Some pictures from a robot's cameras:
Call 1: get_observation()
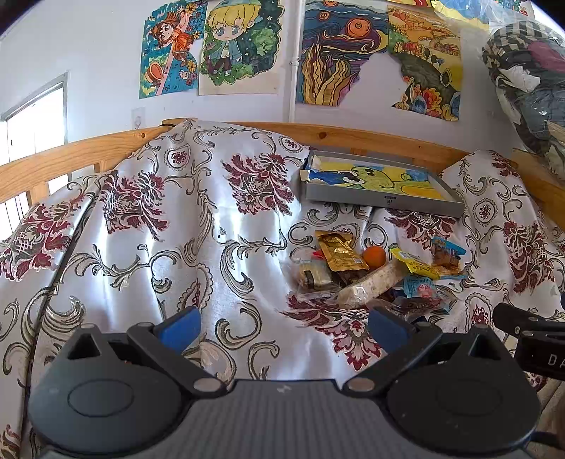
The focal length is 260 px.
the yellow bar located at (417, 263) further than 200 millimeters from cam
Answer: Yes
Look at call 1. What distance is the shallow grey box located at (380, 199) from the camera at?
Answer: 491 millimeters
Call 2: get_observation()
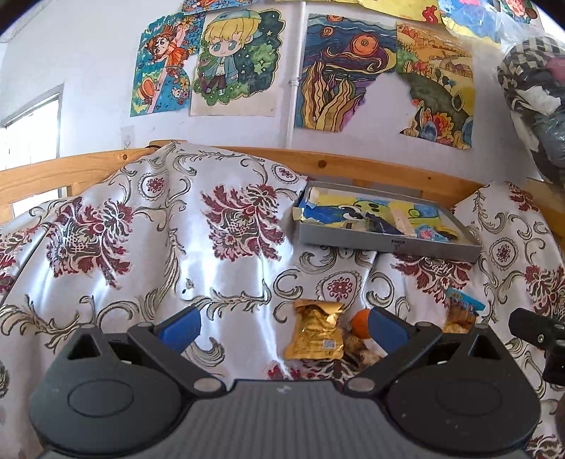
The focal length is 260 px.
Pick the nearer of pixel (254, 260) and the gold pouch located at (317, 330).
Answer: The gold pouch located at (317, 330)
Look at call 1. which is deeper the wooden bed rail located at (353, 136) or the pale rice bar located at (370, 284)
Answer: The wooden bed rail
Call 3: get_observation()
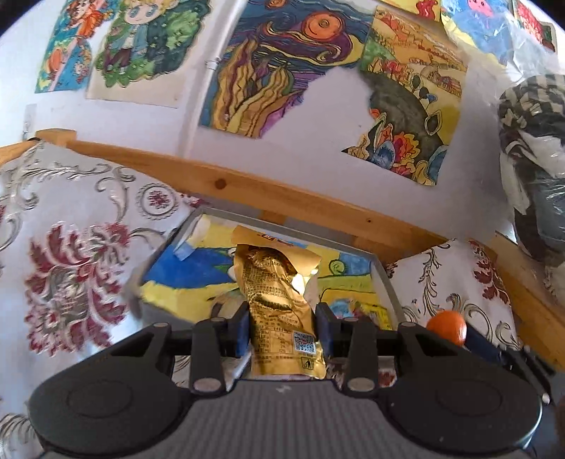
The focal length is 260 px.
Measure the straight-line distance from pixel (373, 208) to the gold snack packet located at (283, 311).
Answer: 472 millimeters
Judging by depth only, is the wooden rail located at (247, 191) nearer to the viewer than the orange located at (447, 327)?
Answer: No
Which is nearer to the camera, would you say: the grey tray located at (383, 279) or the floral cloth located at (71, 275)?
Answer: The floral cloth
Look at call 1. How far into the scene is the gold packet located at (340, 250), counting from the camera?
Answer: 401 millimeters
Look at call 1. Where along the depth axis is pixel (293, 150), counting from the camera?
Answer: 601 millimeters
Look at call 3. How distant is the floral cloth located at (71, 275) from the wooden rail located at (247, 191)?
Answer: 324 millimeters
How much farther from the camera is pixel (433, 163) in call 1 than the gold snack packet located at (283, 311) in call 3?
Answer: 526 millimeters
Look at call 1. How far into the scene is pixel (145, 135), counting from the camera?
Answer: 569 millimeters
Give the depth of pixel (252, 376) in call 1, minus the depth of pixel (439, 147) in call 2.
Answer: -414 millimeters
